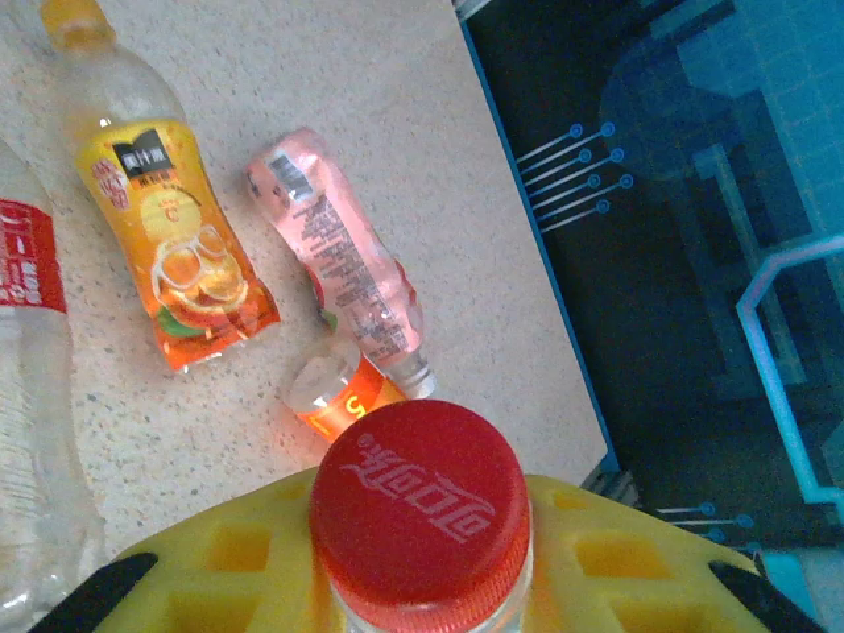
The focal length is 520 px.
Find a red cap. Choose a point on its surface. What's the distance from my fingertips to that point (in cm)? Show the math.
Where the fingertips would meet: pixel (428, 504), depth: about 9.3 cm
Red cap: pixel (420, 508), depth: about 6.6 cm
Forward = object depth - fingertip depth = 6.6 - 9.3 = -2.7 cm
Right of the fingertips: about -0.2 cm
Down from the fingertips: about -0.9 cm
Straight-line distance = sqrt(forward^2 + right^2 + down^2) = sqrt((-2.7)^2 + (-0.2)^2 + (-0.9)^2) = 2.9 cm
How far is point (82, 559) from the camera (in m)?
0.21
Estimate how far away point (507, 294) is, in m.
0.61
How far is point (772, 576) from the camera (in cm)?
64.0
